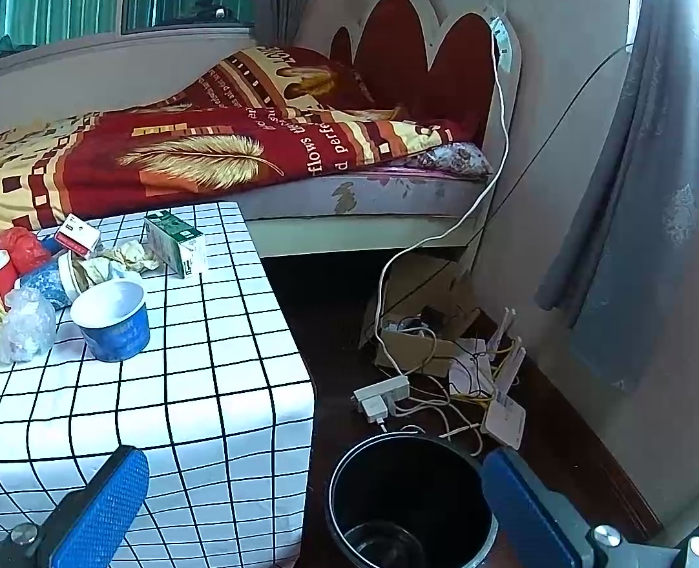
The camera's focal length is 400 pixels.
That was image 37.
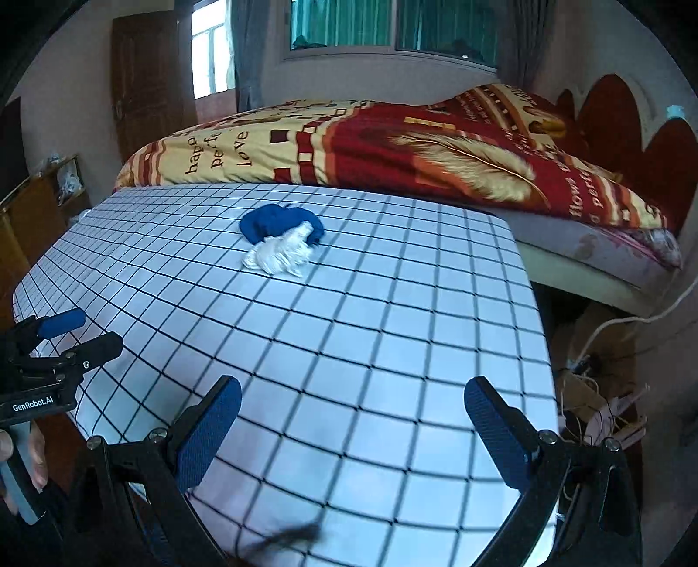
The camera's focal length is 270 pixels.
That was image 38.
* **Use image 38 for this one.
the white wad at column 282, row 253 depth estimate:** 10.9 in
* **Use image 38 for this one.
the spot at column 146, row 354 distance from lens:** 8.5 in
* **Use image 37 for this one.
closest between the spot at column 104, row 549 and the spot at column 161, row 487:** The spot at column 104, row 549
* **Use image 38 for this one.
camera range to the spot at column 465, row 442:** 6.5 in
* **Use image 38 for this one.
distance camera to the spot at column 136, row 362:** 8.2 in
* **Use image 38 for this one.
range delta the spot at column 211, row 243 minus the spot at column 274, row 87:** -46.0 in
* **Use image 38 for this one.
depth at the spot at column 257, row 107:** 62.4 in
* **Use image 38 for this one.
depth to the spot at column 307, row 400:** 7.7 in
